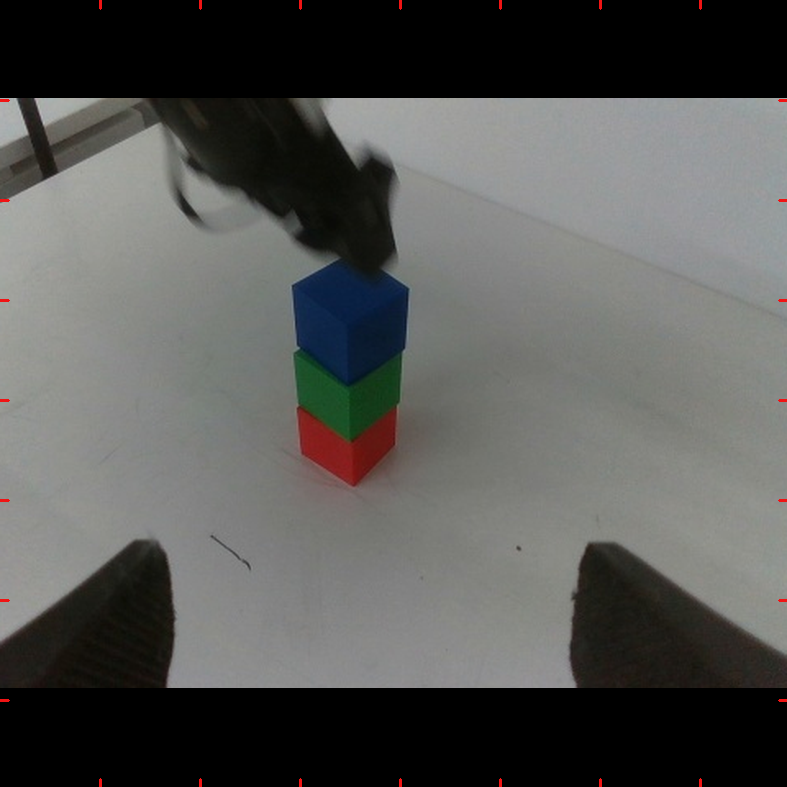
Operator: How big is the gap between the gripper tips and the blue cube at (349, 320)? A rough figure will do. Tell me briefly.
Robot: The gap from the gripper tips to the blue cube at (349, 320) is around 30 cm.
